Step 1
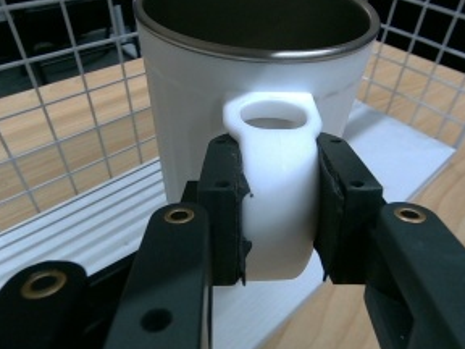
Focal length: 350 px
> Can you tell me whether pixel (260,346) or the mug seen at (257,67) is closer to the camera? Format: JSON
{"estimate": "mug seen at (257,67)"}
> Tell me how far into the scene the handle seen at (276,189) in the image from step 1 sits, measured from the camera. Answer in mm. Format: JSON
{"estimate_mm": 88}
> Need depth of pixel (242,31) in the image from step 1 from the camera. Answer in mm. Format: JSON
{"estimate_mm": 177}
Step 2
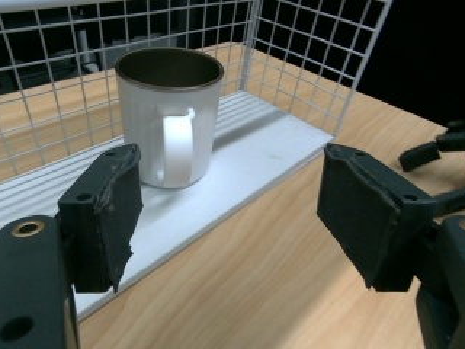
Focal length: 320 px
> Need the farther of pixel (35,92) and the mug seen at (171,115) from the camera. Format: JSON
{"estimate": "pixel (35,92)"}
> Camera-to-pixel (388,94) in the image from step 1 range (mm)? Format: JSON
{"estimate_mm": 376}
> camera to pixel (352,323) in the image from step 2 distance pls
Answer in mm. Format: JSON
{"estimate_mm": 234}
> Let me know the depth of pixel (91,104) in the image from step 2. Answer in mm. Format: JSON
{"estimate_mm": 407}
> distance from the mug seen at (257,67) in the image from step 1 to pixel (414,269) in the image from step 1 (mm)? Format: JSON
{"estimate_mm": 65}
